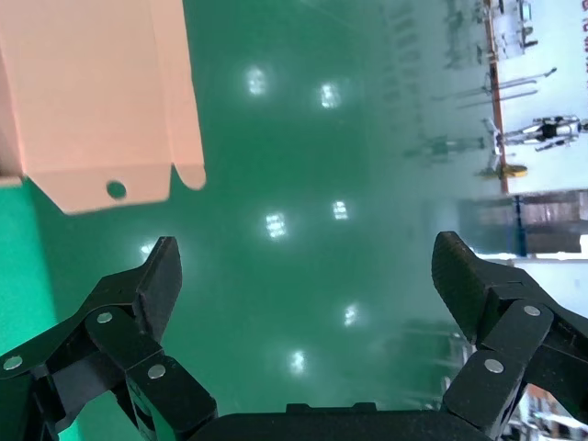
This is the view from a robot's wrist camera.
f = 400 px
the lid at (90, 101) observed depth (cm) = 45
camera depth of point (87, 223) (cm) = 46
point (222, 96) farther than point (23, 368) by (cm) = 56
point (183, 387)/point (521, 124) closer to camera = point (183, 387)
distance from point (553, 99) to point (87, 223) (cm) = 413
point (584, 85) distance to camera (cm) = 346
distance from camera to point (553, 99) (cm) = 357
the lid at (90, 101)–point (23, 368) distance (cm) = 44
